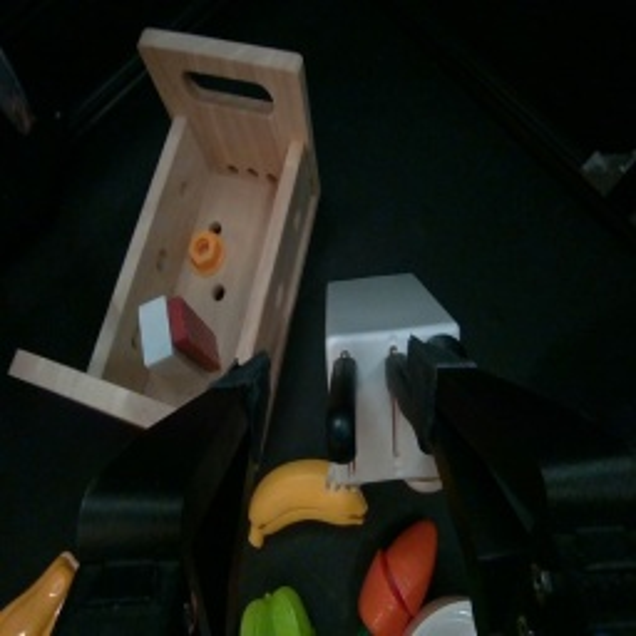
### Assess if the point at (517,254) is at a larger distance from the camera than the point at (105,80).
no

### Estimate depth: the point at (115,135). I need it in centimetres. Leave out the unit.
43.3

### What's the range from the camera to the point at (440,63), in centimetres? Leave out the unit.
40.4

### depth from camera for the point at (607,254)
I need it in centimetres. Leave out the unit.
33.1

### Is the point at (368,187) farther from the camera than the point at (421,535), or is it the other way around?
point at (368,187)

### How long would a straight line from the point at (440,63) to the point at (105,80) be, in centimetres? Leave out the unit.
36.9

